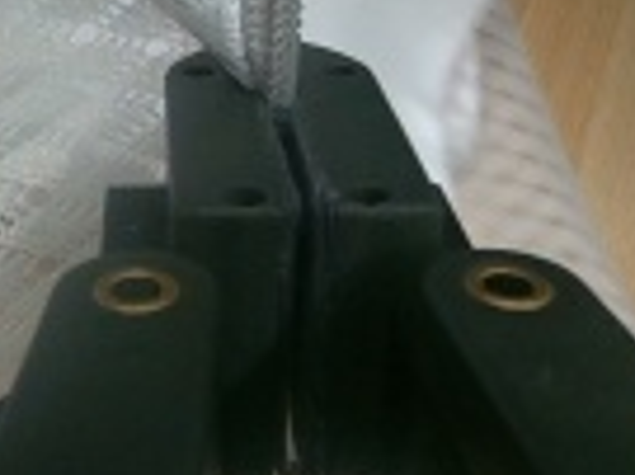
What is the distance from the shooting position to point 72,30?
0.480 feet

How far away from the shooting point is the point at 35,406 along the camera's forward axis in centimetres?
6.4

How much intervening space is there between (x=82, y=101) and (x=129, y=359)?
0.083 m

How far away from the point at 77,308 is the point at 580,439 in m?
0.035

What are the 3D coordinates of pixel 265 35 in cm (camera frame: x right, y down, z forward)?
(-0.5, -2.1, 10.3)

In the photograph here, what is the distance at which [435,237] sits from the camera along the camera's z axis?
8.3 centimetres

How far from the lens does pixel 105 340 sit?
0.070 meters

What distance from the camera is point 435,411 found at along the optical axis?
77 mm

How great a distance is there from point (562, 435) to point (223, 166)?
3.7 cm

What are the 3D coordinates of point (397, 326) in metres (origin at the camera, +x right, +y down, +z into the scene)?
(0.006, 0.007, 0.083)

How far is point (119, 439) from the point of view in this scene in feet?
0.203

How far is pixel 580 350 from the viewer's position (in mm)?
71

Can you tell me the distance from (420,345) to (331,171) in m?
0.018

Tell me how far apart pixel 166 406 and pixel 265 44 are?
0.160ft

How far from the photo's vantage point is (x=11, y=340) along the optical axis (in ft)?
0.478

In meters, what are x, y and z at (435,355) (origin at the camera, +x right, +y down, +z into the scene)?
(0.008, 0.008, 0.074)

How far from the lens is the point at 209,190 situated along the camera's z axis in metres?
0.083
